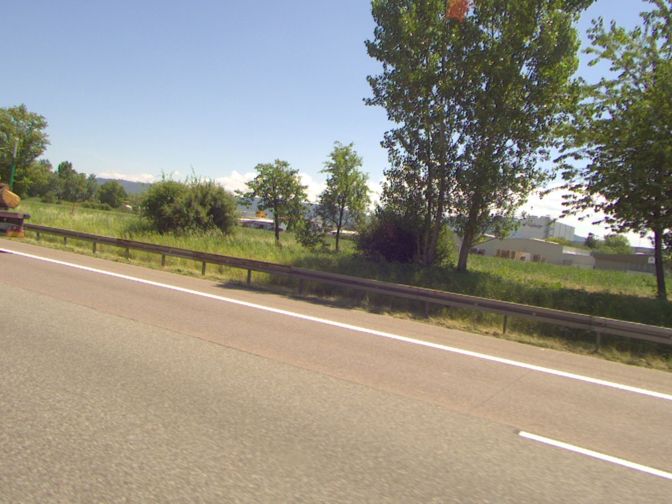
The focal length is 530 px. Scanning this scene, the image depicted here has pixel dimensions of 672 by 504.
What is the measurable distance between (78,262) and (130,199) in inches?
342

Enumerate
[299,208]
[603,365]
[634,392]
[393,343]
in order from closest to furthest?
[634,392] → [393,343] → [603,365] → [299,208]

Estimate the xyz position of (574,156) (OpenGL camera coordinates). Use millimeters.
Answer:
(7538, 2902, -16622)

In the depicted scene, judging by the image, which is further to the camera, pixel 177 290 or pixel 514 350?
pixel 177 290

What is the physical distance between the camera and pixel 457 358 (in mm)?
8672

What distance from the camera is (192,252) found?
2147cm

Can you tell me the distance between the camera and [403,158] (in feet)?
66.6

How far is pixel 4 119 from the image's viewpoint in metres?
35.3

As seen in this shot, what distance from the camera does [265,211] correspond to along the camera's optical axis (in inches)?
970

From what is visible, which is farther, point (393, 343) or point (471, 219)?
point (471, 219)

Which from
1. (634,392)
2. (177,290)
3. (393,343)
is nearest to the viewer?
(634,392)

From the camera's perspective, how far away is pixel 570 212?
17.3 metres

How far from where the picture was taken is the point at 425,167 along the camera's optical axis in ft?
66.4

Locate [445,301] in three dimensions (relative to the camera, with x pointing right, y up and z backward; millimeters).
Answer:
(2682, -1168, -12964)

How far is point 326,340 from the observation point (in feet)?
28.8

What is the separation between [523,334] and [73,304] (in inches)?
403

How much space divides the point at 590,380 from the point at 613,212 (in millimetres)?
9853

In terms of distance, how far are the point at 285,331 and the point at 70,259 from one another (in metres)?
11.7

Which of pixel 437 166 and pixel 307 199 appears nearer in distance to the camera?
pixel 437 166

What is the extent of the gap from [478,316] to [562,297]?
9.47ft

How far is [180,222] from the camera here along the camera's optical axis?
80.5 ft

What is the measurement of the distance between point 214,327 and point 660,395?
706 centimetres

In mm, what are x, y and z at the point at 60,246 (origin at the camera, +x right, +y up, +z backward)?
(-12088, 240, -23164)
